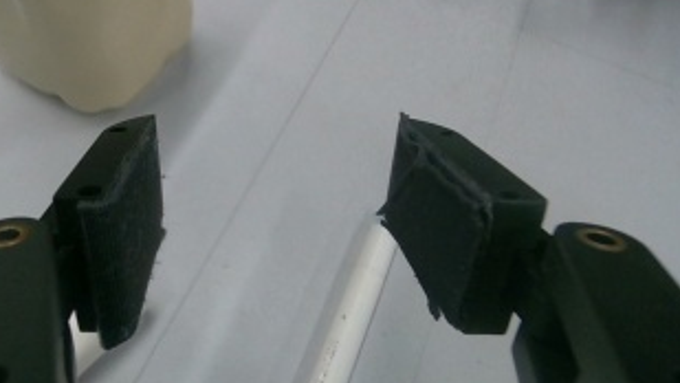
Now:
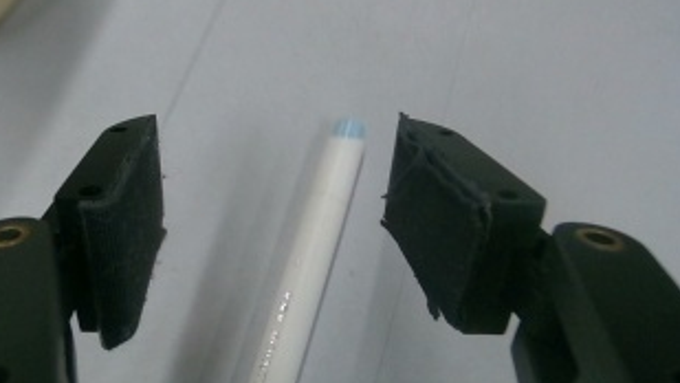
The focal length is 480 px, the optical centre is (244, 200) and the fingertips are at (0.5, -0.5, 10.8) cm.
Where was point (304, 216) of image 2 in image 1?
[351, 282]
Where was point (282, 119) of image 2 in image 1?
[336, 206]
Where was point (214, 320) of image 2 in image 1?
[270, 359]
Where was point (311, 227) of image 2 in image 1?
[356, 291]
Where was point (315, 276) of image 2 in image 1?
[357, 330]
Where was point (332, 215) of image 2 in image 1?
[372, 284]
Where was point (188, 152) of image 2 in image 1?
[260, 224]
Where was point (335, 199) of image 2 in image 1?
[376, 272]
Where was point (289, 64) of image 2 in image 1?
[343, 165]
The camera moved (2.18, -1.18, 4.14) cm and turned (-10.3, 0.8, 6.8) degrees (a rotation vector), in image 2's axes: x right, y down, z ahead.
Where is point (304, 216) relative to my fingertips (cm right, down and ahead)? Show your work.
In image 1: (351, 282)
Lens distortion: small
Corrected for the turn = (351, 282) rotated by (10.3, -0.8, -6.8) degrees = (346, 182)
Disparity in x = 346 - 304 = 42 px
Pixels from centre = 346 - 244 = 102 px
Depth = (focal length * move right - pixels from centre * move ahead) / disparity = (480 * 2.18 - 102 * 4.14) / 42 = (1046.4 - 422.28) / 42 = 624.12 / 42 = 14.9 cm
Right of the camera = (x - centre x) * depth / focal length = (304 - 244) * 14.9 / 480 = 1.9 cm
Down from the camera = (y - centre y) * depth / focal length = (216 - 200) * 14.9 / 480 = 0.5 cm
From the fingertips = (right, down, depth) - fingertips = (1.9, 0.5, 14.9) - (0.5, -0.5, 10.8) = (1.4, 1.0, 4.1) cm
Between the fingers? no
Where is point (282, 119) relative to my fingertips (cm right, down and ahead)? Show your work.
In image 1: (336, 206)
Lens distortion: small
Corrected for the turn = (336, 206) rotated by (10.3, -0.8, -6.8) degrees = (325, 108)
Disparity in x = 325 - 282 = 43 px
Pixels from centre = 325 - 244 = 81 px
Depth = (focal length * move right - pixels from centre * move ahead) / disparity = (480 * 2.18 - 81 * 4.14) / 43 = (1046.4 - 335.34) / 43 = 711.06 / 43 = 16.5 cm
Right of the camera = (x - centre x) * depth / focal length = (282 - 244) * 16.5 / 480 = 1.3 cm
Down from the camera = (y - centre y) * depth / focal length = (119 - 200) * 16.5 / 480 = -2.8 cm
From the fingertips = (right, down, depth) - fingertips = (1.3, -2.8, 16.5) - (0.5, -0.5, 10.8) = (0.8, -2.3, 5.7) cm
Between the fingers? no
